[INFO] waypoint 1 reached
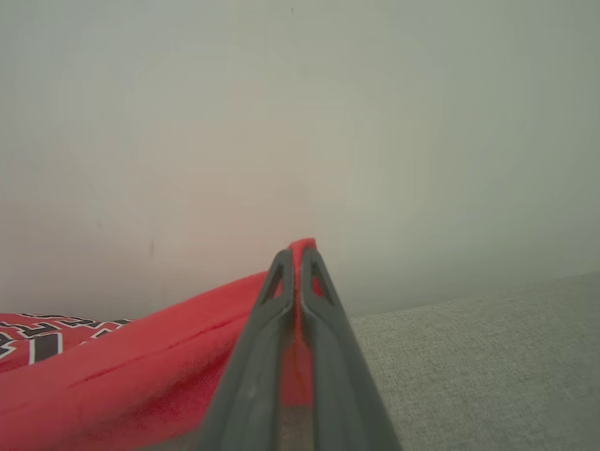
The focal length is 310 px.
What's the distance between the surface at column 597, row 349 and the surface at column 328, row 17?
236 millimetres.
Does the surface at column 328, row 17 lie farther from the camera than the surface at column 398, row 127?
No.
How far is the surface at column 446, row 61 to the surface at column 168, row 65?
192 millimetres.
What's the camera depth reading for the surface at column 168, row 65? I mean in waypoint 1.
213 millimetres.
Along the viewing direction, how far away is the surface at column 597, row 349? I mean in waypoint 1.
125 millimetres.
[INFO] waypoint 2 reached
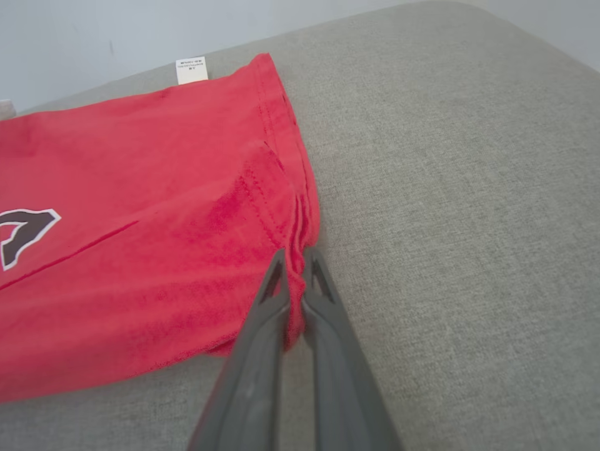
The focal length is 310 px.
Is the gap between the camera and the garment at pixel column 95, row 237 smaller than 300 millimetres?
Yes.
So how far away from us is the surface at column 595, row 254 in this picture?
122 millimetres.
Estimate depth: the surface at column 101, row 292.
133 millimetres.
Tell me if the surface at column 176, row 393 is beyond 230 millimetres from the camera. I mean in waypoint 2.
No.
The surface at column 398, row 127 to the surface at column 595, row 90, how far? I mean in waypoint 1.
161 millimetres.
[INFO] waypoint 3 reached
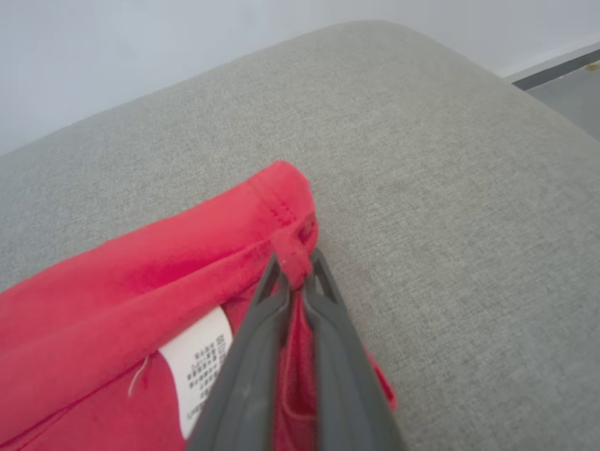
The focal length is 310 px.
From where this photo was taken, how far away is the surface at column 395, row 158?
183 millimetres.
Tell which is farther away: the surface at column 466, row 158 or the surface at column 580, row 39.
The surface at column 580, row 39.
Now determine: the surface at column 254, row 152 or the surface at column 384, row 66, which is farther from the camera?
The surface at column 384, row 66.
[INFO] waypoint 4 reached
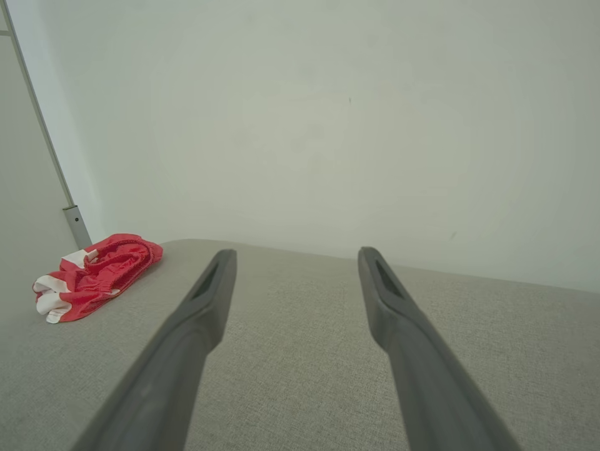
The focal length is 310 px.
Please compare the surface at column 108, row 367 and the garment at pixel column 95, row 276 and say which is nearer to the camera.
The surface at column 108, row 367.
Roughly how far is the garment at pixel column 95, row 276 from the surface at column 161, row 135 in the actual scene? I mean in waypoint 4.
468 millimetres.
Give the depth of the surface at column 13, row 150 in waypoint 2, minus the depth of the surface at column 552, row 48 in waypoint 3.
-414 millimetres.
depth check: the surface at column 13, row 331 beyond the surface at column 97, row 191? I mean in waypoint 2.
No.
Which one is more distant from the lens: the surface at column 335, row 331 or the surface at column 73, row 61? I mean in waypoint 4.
The surface at column 73, row 61.
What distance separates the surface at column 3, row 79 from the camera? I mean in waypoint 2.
474 millimetres.
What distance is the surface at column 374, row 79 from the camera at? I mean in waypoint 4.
533 millimetres.
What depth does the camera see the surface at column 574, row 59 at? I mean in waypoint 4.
399 millimetres.
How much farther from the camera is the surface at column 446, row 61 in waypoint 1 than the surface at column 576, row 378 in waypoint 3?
119 millimetres.
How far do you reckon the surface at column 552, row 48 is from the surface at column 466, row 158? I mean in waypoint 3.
722 millimetres.
